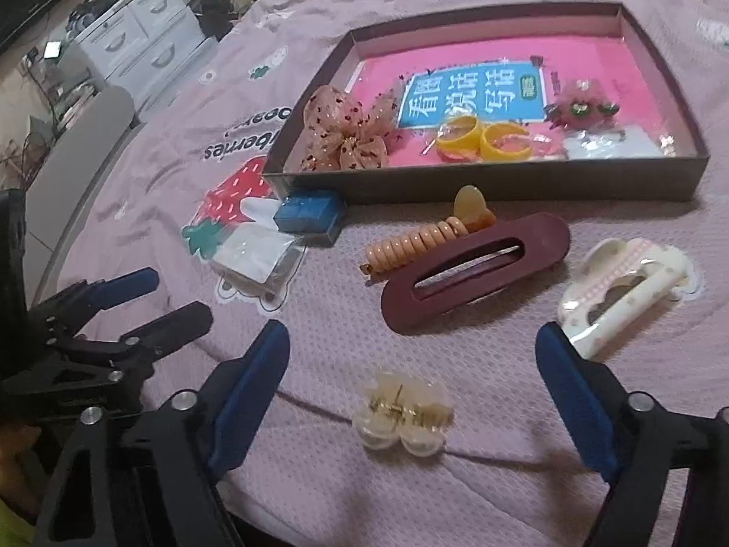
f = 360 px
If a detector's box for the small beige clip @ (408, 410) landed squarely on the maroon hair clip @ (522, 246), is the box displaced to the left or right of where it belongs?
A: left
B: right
B
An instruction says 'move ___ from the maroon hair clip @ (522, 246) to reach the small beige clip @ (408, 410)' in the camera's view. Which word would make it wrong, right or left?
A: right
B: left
A
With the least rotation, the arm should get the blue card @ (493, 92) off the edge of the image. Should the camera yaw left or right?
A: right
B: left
B
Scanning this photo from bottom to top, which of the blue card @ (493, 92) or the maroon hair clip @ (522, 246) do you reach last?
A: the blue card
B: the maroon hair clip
A
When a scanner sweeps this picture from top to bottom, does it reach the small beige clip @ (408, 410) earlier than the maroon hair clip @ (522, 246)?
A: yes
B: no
B
